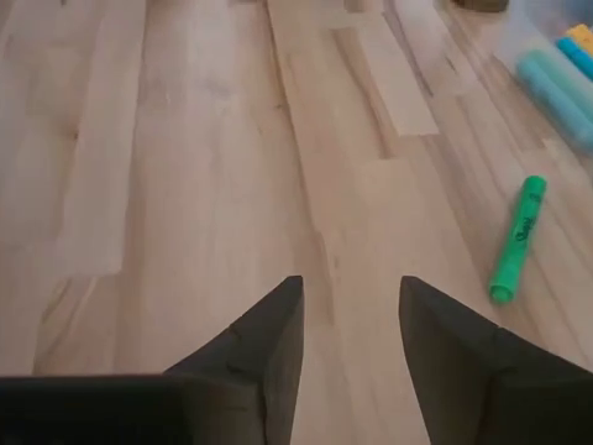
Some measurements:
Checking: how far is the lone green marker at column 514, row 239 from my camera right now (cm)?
29

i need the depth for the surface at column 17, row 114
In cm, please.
36

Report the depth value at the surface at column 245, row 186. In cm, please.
32

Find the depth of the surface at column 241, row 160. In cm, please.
34

